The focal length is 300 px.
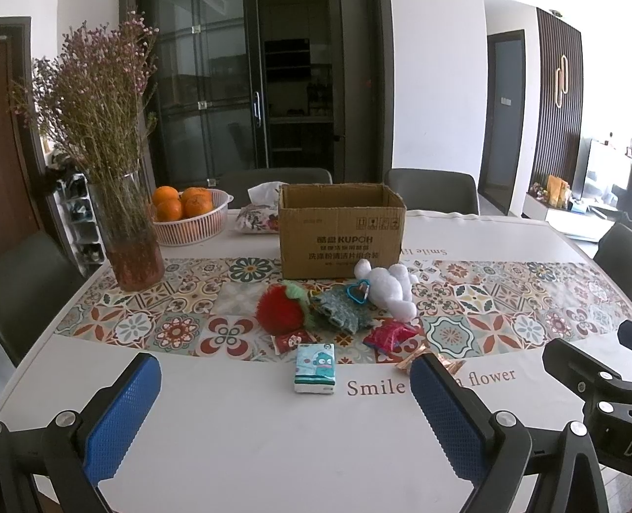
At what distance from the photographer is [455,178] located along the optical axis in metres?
0.977

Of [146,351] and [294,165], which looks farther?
[294,165]

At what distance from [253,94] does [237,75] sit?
0.155m

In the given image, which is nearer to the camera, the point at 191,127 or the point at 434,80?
the point at 434,80

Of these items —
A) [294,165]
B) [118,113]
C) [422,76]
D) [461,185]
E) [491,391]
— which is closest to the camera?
[491,391]

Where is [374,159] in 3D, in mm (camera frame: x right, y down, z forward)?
(385, -630, 1876)

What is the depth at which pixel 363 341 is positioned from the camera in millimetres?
453

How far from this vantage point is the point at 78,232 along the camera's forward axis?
1.616 meters

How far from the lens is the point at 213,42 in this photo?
136.9 cm

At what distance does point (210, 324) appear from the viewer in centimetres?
48.5

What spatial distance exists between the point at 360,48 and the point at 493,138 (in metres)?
2.705

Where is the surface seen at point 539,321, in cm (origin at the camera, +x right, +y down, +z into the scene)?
(45.5, 12.2, 47.6)

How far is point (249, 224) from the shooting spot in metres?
0.751

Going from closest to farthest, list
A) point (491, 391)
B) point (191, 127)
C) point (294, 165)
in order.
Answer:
point (491, 391), point (191, 127), point (294, 165)

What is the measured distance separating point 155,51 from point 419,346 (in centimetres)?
203.4

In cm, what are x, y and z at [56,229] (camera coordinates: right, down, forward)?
(-172.8, -20.7, 147.6)

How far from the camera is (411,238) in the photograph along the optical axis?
0.765m

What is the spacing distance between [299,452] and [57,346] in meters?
0.482

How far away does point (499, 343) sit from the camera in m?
0.438

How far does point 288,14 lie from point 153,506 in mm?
3699

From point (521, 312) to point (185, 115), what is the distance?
1.910 m

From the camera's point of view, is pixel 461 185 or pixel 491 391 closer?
pixel 491 391

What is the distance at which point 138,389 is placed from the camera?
8.4 cm
